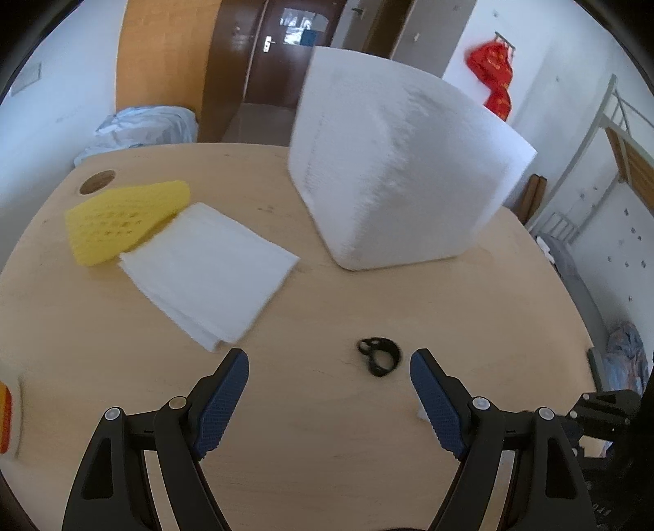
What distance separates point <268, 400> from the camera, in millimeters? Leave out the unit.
130
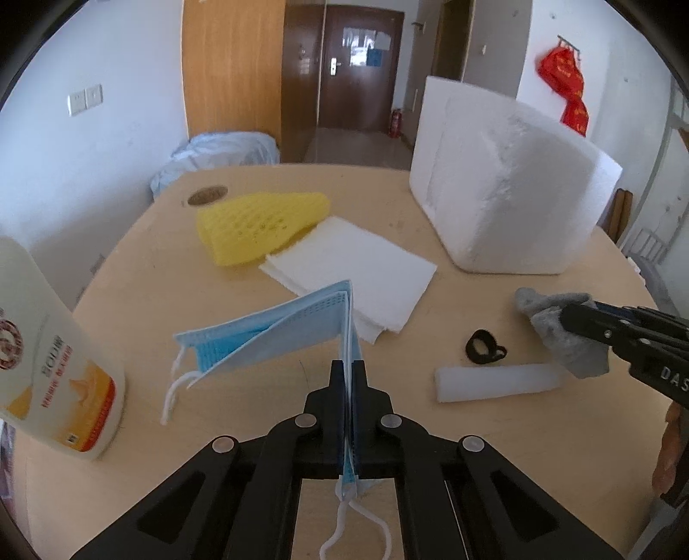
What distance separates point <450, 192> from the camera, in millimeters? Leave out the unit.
222
